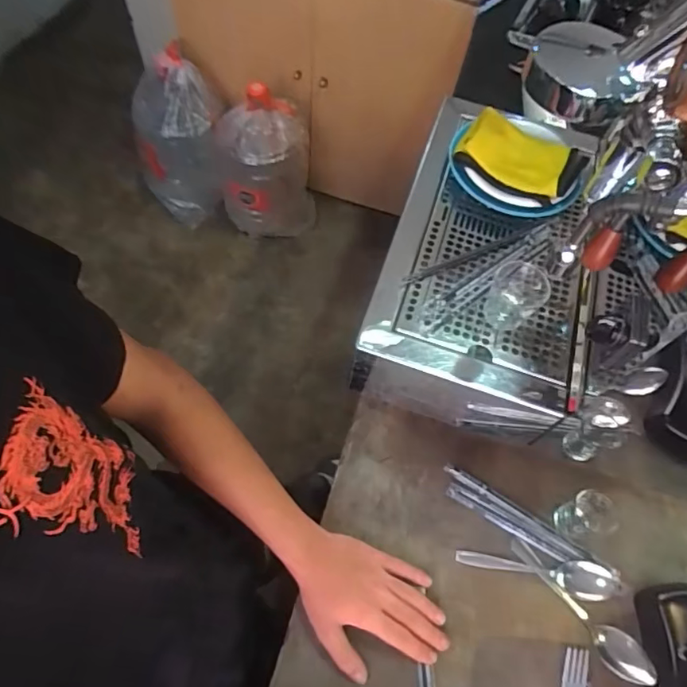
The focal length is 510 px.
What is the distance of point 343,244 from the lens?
1818 millimetres

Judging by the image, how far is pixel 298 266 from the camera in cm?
177.3

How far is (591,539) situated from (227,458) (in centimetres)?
41.5

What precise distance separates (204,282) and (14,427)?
1.532 metres

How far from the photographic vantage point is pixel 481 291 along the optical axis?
1.754ft

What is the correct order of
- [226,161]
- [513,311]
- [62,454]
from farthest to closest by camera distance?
1. [226,161]
2. [513,311]
3. [62,454]

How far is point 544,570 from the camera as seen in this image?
555mm

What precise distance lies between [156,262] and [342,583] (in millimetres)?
1473

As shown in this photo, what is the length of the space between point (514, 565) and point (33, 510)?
0.487 meters

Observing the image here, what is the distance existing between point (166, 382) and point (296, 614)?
0.921ft

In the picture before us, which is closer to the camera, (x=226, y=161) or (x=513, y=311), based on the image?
(x=513, y=311)

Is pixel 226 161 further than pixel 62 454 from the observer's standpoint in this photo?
Yes

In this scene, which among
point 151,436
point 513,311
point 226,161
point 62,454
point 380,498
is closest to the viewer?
point 62,454

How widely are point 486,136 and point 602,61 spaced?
17.7cm

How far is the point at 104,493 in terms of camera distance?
0.293 m

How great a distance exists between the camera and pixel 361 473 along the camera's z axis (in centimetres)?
59.9

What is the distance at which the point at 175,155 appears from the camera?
1.631 meters

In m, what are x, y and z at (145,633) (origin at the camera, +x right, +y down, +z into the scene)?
(-0.122, 0.179, 0.317)

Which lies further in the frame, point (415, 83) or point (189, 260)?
point (189, 260)

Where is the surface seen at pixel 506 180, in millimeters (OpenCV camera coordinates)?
(183, -183, 579)

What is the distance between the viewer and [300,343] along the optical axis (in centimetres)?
165.1

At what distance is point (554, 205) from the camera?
22.66 inches

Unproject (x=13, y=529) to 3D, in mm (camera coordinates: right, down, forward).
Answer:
(-150, 85, 233)
